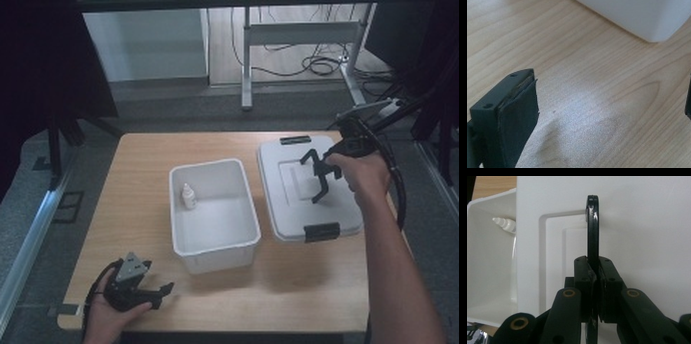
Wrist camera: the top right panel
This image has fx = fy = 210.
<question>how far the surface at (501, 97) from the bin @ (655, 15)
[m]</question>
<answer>0.100 m</answer>
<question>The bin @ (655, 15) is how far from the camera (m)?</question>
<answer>0.125 m</answer>
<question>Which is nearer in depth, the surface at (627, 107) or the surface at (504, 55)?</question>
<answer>The surface at (627, 107)</answer>
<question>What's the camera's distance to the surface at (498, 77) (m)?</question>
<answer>0.145 m</answer>
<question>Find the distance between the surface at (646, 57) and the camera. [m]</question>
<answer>0.146 m</answer>
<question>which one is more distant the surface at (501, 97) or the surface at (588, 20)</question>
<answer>The surface at (588, 20)</answer>
